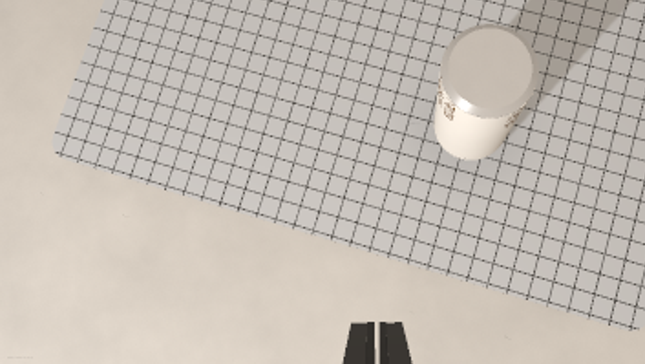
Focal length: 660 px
Q: how far left or right do the fingers have to go to be in line with the can at x=483, y=88
(Unit: centimeters)
A: Right: 5.8 centimeters
Q: How far forward is pixel x=276, y=269, measured from the fingertips along where the gripper points in centimeters?
A: Approx. 30.6 centimeters
Q: If the gripper were to line up with pixel x=276, y=269, would it shift left or right?
A: Left
Q: hmm, pixel x=117, y=116... left of my hand or right?
A: Left
